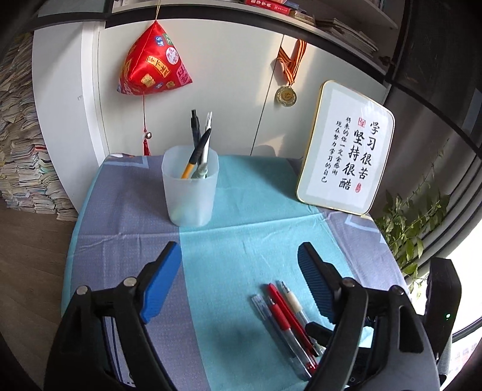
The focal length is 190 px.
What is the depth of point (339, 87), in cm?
26.0
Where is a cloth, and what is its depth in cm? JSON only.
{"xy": [208, 322], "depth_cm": 17.1}
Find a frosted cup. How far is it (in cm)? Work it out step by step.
Position in the image: (189, 198)
Opposite edges: (163, 184), (215, 188)
Apparent size = √((215 − 163)² + (188 − 184)²) = 52 px
Actual size ≈ 6.4 cm
Distance = focal length × actual size ÷ apparent size = 190 × 6.4 ÷ 52 = 23.4 cm
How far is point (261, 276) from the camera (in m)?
0.225
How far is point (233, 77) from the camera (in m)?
0.441
